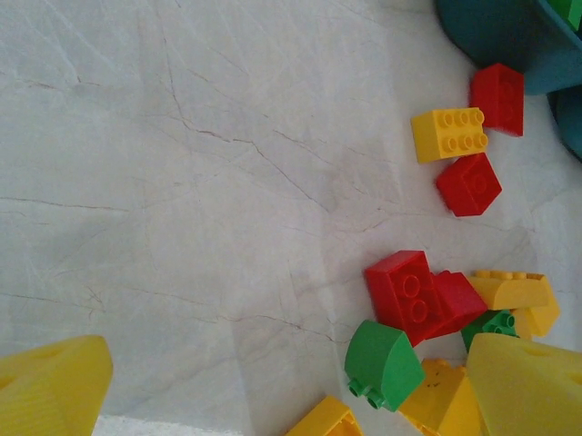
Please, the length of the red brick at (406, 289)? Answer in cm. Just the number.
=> 5.2
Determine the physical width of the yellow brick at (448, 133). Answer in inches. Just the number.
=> 1.2
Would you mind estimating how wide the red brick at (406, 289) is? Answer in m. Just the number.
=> 0.037
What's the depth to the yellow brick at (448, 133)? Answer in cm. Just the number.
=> 23.1
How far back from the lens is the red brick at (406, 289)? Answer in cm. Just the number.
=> 21.0
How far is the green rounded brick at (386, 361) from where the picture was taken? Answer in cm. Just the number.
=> 18.3
